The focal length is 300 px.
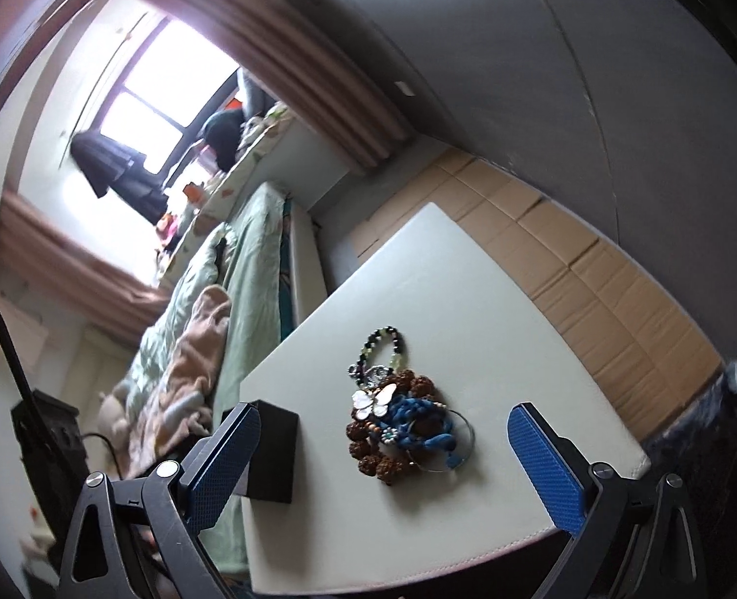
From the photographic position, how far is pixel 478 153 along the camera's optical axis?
41.60 inches

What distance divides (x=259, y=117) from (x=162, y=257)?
1317 millimetres

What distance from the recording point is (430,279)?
0.303 metres

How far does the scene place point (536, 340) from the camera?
0.191m

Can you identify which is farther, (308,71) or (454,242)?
(308,71)

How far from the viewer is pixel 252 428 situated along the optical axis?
97mm

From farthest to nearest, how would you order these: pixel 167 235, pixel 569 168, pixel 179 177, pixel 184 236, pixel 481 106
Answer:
1. pixel 167 235
2. pixel 184 236
3. pixel 179 177
4. pixel 481 106
5. pixel 569 168

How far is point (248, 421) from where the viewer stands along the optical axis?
96 millimetres

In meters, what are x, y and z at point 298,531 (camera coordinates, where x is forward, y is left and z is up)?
(0.243, 0.078, -0.244)

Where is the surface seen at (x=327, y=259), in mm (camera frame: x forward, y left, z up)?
(1501, 205, 203)

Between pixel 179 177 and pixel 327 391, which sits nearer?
pixel 327 391

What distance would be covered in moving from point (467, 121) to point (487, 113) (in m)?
0.204

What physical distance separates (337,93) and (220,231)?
0.919 meters

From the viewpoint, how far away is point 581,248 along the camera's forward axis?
616 millimetres

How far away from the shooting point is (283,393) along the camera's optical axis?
1.280ft

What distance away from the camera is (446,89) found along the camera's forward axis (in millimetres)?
792

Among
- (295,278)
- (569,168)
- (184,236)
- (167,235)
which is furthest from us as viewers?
(167,235)

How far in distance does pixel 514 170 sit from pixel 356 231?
815 mm

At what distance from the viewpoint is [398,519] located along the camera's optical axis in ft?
0.622

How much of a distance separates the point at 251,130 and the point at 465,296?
6.194ft

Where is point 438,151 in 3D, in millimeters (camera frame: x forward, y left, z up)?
(1343, -338, 740)

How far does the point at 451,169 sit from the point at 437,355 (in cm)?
116.3

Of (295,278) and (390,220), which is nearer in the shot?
(295,278)
